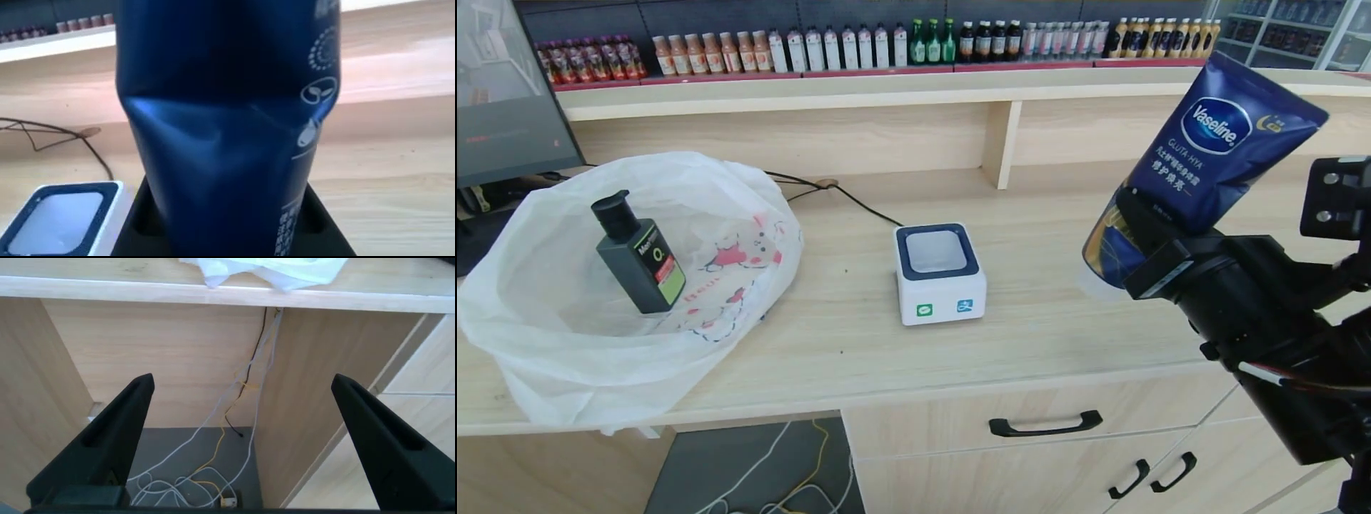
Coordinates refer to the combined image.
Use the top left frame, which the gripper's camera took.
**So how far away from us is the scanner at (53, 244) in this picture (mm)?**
226

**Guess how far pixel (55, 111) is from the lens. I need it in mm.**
603

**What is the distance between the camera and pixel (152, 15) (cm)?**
4.7

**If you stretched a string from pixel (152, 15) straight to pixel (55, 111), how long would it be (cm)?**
64.0

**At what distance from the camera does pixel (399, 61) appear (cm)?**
48.6

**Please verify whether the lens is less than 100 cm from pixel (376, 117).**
yes

